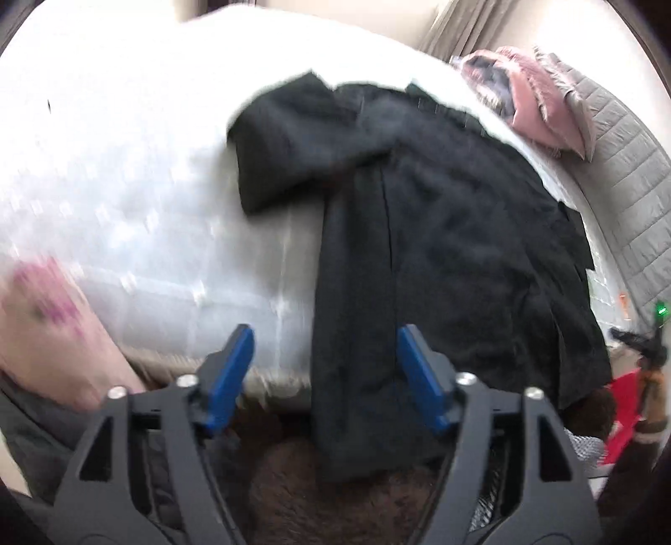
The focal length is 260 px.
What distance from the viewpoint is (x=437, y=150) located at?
0.369m

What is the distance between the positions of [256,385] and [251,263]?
10.5cm

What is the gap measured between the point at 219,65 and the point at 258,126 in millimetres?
382

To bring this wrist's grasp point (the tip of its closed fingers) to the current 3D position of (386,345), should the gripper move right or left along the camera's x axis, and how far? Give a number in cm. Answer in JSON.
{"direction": "right", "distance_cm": 4.9}

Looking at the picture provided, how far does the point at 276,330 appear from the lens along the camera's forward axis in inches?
8.01

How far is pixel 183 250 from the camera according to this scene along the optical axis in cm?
21.1

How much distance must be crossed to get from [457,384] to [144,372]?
0.211 meters

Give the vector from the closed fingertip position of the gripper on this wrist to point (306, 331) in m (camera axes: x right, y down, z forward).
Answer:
(-0.016, 0.020, 0.081)

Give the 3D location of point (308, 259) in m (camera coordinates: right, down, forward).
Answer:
(-0.015, -0.006, 0.241)

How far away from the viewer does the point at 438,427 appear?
0.065 meters

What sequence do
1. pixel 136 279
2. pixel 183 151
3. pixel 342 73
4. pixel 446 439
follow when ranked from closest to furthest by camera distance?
pixel 446 439 < pixel 136 279 < pixel 183 151 < pixel 342 73

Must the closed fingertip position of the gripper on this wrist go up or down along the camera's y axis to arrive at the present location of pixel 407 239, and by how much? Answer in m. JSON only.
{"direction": "up", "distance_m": 0.062}

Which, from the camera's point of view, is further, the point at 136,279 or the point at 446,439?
the point at 136,279

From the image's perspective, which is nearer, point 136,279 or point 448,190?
point 136,279

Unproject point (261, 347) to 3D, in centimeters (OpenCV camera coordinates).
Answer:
(-5.1, 6.5, 19.3)

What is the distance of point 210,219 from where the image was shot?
0.761 feet

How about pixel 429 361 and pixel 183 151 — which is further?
pixel 183 151

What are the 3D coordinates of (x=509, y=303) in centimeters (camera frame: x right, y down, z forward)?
(22.0, 4.5, 25.0)

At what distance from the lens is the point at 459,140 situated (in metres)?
0.430

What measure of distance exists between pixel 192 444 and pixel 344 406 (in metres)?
0.143

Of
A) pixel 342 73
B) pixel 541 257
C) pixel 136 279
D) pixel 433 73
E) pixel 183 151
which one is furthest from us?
pixel 433 73

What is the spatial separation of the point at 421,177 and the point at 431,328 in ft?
0.662

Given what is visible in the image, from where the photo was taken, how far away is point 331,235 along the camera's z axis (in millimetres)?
231

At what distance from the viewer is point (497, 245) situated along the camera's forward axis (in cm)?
29.7

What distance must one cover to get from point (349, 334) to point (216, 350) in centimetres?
10.6

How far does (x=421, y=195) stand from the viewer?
0.291 m

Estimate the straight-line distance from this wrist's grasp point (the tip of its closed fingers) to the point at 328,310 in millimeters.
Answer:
73
